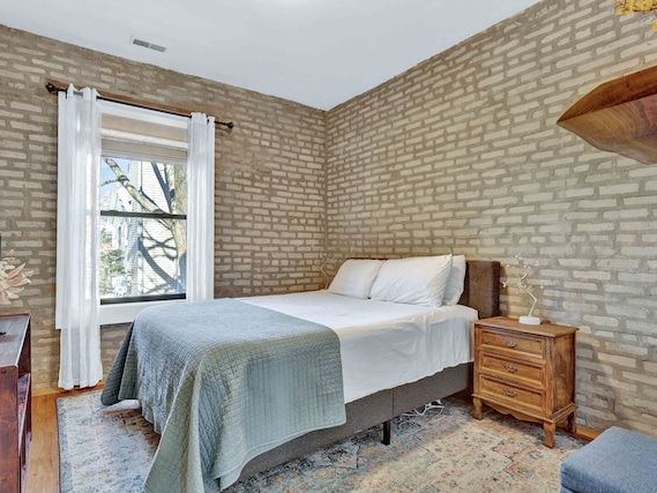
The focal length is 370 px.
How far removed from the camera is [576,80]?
253 cm

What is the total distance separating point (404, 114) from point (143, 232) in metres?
2.80

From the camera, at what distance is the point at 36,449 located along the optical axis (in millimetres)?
2120

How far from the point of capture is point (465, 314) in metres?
2.77

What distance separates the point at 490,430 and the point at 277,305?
171 centimetres

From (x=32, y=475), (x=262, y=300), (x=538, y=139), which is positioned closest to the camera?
(x=32, y=475)

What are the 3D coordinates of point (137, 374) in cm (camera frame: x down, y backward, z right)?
(85, -244, -127)

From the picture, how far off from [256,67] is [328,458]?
10.9 feet

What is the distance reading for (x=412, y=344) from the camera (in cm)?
237

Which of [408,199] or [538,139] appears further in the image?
[408,199]

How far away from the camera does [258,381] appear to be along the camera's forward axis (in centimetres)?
170

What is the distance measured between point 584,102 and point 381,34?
9.79 feet

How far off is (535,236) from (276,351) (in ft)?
6.68

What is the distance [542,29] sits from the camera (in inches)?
106

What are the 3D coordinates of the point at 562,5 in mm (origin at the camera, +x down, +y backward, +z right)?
(-1641, -2586, 1591)

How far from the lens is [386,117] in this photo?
390cm

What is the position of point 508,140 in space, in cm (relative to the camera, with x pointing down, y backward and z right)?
(-81, -288, 137)

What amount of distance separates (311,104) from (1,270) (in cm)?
366

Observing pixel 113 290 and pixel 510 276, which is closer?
pixel 510 276

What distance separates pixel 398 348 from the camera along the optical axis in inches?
90.1

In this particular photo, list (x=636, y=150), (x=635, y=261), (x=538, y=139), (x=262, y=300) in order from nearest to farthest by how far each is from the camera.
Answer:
(x=636, y=150), (x=635, y=261), (x=538, y=139), (x=262, y=300)

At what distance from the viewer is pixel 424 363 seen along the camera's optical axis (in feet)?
7.93

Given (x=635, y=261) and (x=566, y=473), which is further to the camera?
(x=635, y=261)
